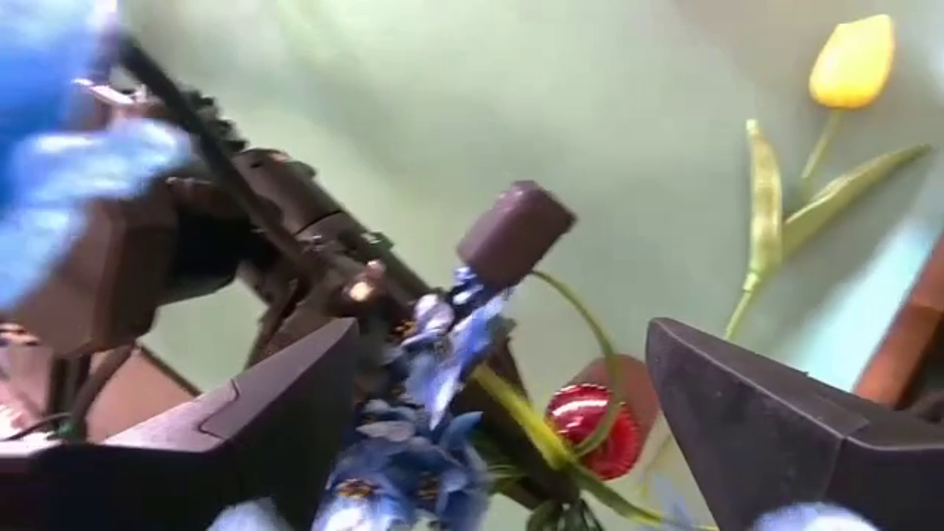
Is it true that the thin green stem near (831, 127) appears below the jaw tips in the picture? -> No.
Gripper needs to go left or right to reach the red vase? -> To line up with the red vase, the gripper must shift right.
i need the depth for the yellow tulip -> Relative to the camera, the yellow tulip sits at a depth of 26.0 cm.
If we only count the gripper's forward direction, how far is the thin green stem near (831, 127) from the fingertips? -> The forward distance from the fingertips along the tool axis to the thin green stem near (831, 127) is 19.8 cm.
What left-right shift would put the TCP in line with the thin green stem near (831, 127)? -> The lateral move that lines the hand up with the thin green stem near (831, 127) is 20.7 cm right.
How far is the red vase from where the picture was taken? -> The range from the camera to the red vase is 27.9 cm.
